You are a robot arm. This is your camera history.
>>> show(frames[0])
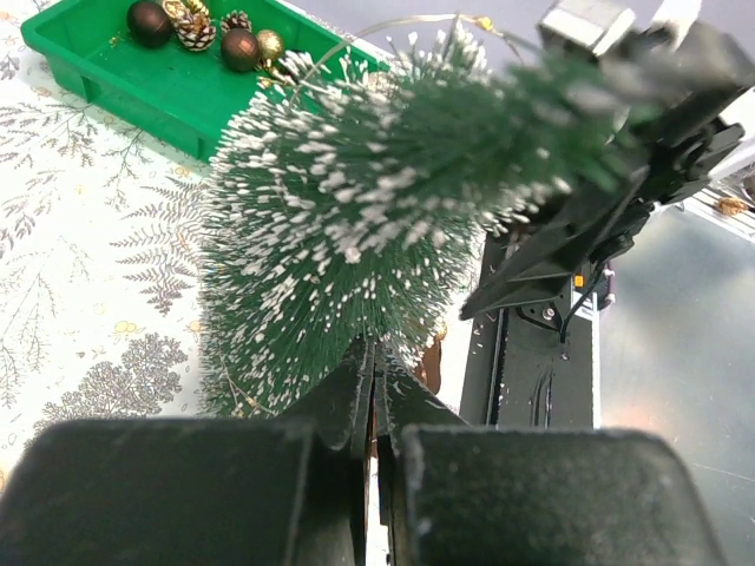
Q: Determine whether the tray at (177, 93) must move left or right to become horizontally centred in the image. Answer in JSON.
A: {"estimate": "right"}
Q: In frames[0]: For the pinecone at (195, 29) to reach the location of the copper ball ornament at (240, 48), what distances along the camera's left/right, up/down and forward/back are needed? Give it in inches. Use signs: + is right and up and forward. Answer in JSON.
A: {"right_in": 2, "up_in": -1, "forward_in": 0}
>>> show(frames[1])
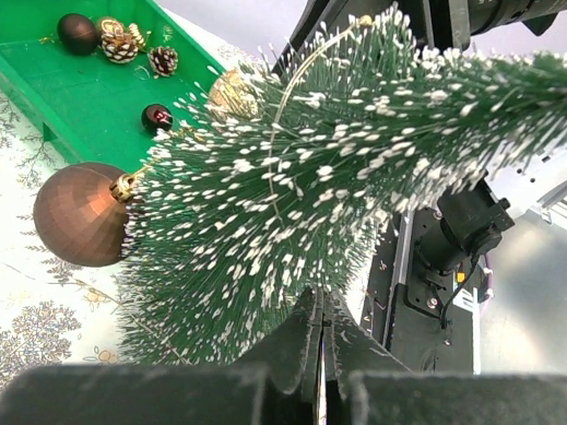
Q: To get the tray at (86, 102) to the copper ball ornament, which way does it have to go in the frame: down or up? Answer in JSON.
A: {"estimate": "up"}
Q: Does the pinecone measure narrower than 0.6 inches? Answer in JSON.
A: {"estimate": false}
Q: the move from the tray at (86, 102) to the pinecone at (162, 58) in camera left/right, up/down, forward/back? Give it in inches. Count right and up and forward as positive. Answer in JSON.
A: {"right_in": 3, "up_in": 3, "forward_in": 3}
